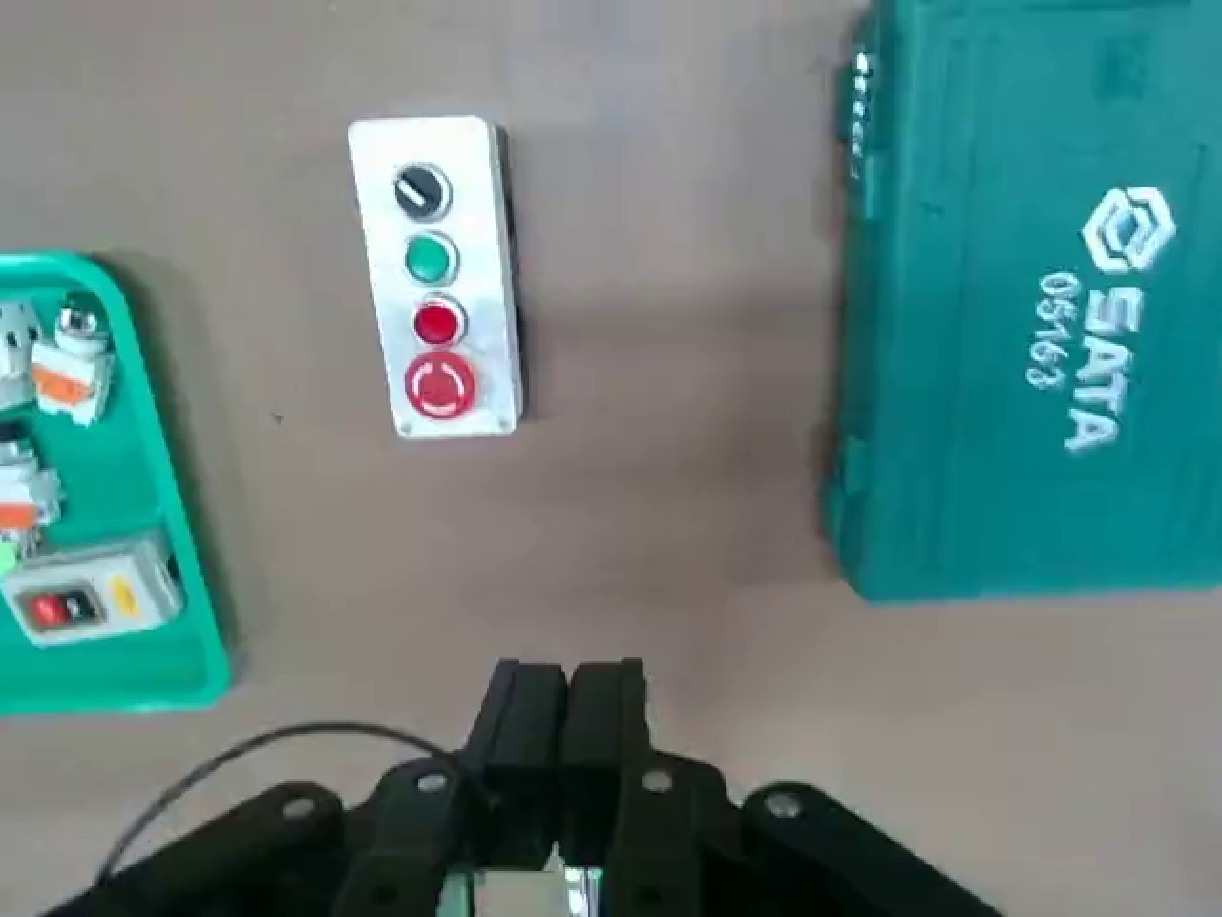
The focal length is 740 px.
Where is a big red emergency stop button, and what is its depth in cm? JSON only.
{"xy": [440, 381], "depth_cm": 39.8}
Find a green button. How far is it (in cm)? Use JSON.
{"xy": [430, 258], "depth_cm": 38.4}
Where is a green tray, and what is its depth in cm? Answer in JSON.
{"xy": [111, 463], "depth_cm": 51.0}
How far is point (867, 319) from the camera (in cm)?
41.9
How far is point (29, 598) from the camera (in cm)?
49.4
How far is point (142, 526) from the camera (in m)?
0.527
